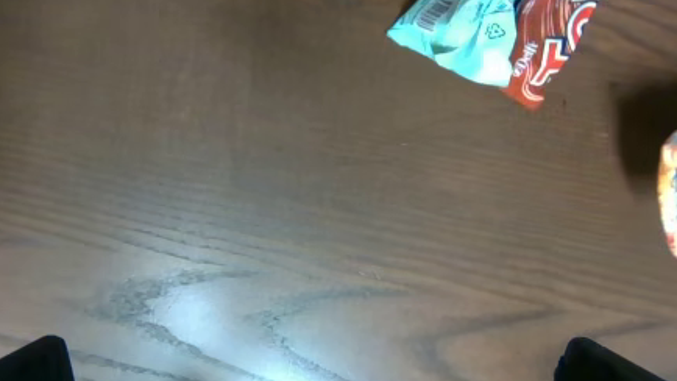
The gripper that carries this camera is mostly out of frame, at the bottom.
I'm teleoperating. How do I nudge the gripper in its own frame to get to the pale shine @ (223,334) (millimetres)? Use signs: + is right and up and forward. (-59, -165, 189)
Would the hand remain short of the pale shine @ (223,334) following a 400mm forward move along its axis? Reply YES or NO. NO
